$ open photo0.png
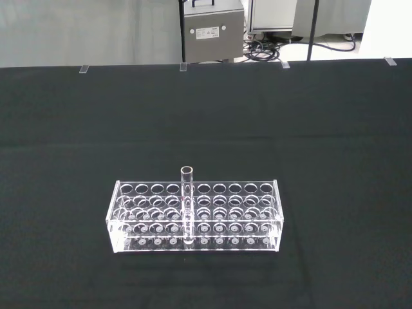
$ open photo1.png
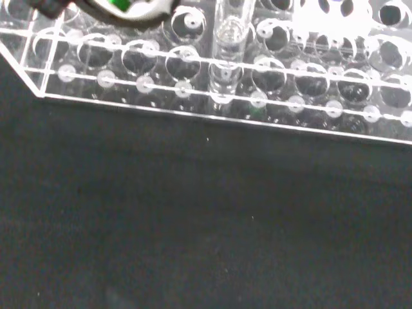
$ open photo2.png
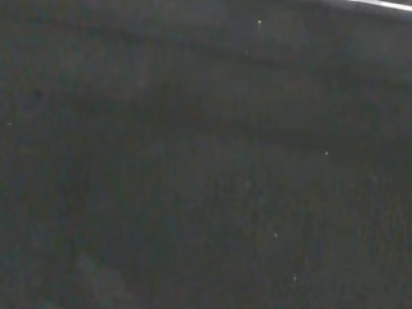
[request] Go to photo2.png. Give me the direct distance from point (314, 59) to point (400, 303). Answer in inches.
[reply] 3.6
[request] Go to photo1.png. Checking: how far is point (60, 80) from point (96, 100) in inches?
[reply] 1.0
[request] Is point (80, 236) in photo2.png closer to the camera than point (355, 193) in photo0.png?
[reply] Yes.
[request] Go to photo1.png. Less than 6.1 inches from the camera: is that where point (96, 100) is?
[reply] No.
